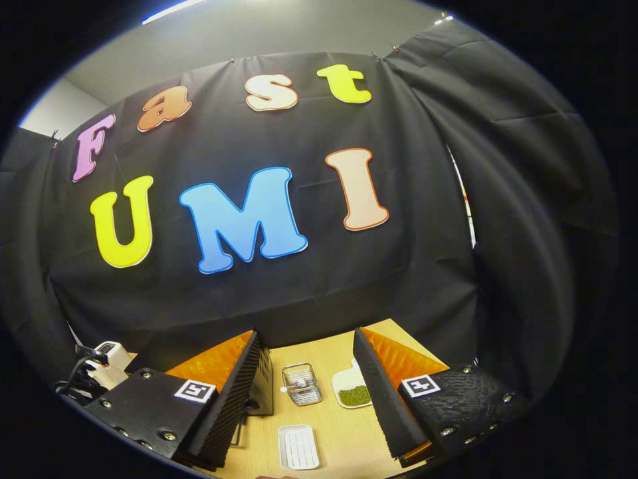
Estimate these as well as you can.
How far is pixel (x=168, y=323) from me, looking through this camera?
55.0 centimetres
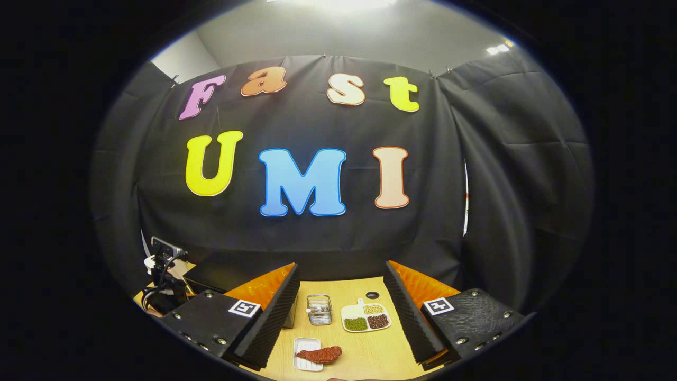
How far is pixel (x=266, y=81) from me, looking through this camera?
59.6 centimetres
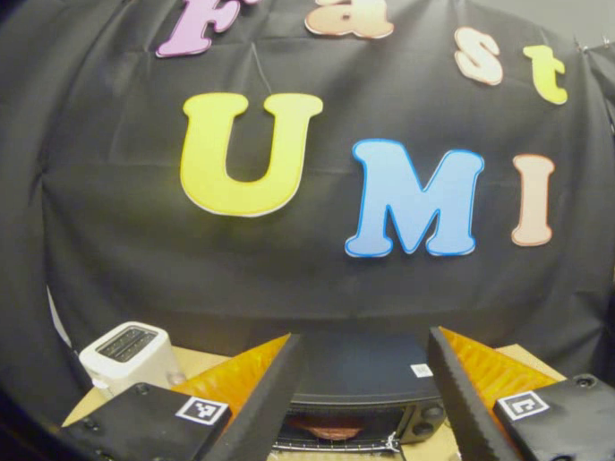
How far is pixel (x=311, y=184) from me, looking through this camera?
66.8 centimetres
